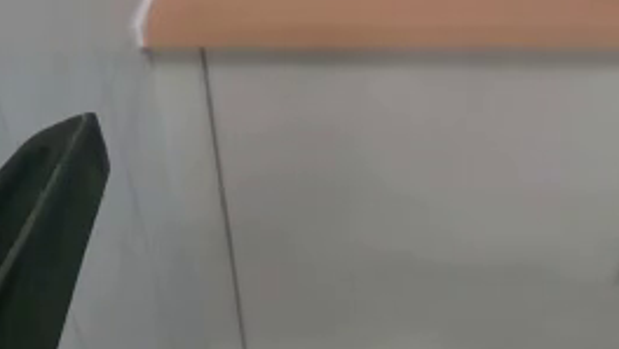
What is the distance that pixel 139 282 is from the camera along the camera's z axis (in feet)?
1.541

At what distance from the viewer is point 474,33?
0.455 meters

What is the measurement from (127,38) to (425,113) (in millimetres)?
205

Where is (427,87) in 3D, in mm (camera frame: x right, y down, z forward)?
(79, -58, 506)

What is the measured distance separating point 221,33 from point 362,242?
0.756 ft

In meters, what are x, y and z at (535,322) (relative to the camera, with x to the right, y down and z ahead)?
(0.207, 0.135, 0.690)

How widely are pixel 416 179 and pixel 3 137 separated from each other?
337 mm

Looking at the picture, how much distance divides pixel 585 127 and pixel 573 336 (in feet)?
0.844

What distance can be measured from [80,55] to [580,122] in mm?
344

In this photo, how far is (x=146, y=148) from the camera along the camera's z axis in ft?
1.572

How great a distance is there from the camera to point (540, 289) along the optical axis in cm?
65.9

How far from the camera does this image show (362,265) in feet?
2.078

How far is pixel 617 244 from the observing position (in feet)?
2.037

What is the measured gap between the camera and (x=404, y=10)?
46.4 cm

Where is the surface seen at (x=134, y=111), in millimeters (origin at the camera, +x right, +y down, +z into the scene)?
(-104, -38, 455)

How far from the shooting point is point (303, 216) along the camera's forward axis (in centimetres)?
59.1

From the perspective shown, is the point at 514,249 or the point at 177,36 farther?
the point at 514,249

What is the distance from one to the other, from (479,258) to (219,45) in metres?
0.299

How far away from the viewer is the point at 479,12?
46.1 cm
